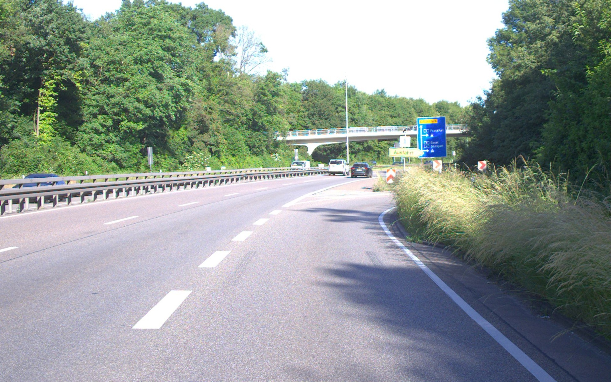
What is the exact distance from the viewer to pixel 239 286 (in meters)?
13.5

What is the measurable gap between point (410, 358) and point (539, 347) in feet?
4.28

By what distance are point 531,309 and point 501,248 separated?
0.74 metres

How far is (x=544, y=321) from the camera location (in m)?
11.0

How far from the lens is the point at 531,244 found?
10.5 metres

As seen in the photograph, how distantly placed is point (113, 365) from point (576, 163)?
22044mm

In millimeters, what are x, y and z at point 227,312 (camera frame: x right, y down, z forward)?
(-786, 1286, 11278)

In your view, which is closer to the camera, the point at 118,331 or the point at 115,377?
the point at 115,377

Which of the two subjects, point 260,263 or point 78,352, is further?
point 260,263

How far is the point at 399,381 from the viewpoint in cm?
771

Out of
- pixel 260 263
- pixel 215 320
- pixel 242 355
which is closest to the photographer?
pixel 242 355

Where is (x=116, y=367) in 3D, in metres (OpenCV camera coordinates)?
(-1.40, 1.34, 8.13)

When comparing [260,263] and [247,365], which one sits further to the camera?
[260,263]

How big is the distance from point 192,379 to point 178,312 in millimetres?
3353

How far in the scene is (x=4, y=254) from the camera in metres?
17.6

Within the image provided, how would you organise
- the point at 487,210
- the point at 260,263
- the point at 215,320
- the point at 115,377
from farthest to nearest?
the point at 260,263 → the point at 487,210 → the point at 215,320 → the point at 115,377

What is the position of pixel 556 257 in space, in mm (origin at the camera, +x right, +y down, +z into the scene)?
(2233, 617, 9616)

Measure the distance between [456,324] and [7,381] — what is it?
14.9 ft

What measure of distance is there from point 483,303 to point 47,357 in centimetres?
538

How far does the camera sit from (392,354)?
888 cm

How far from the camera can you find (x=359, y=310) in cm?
1147

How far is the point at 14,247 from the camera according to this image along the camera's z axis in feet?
62.8

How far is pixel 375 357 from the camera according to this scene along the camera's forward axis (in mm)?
8589
